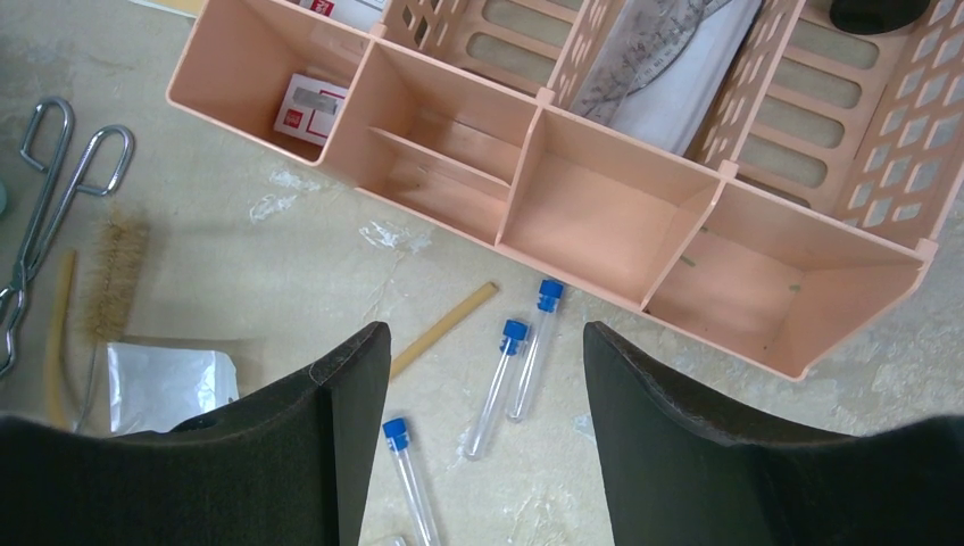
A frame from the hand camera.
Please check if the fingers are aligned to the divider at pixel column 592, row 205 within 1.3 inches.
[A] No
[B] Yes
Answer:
[A] No
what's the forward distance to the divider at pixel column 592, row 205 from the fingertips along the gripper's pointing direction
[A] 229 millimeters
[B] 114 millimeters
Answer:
[B] 114 millimeters
